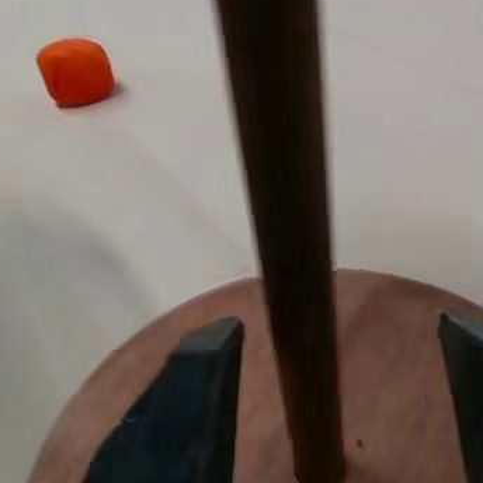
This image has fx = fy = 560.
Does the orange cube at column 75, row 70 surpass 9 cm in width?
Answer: no
